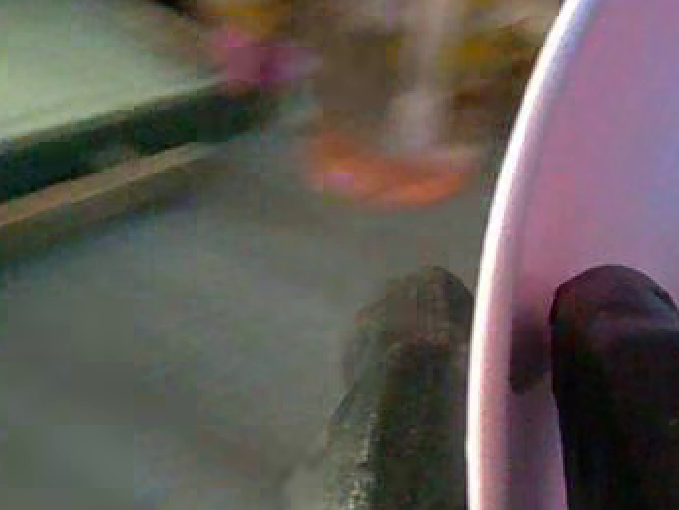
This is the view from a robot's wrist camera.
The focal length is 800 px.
### What's the distance to the spot at (160, 339) from the camera position?
A. 27 cm
B. 53 cm
C. 13 cm
D. 107 cm
A.

### camera to the spot at (347, 203) distance pls
A. 32 cm
B. 21 cm
C. 14 cm
A.

### Based on this photo, what's the distance between the spot at (185, 327) and the spot at (91, 505)?
A. 7 cm
B. 4 cm
A.

### Work out how far the spot at (347, 203) is from the spot at (160, 339).
A. 10 cm
B. 21 cm
A.

### Which would the camera see as farther away: the spot at (91, 505) or the spot at (185, 327)?
A. the spot at (185, 327)
B. the spot at (91, 505)
A.

### From this vantage point, how far off is the spot at (99, 97)?
A. 78 cm
B. 37 cm
B.

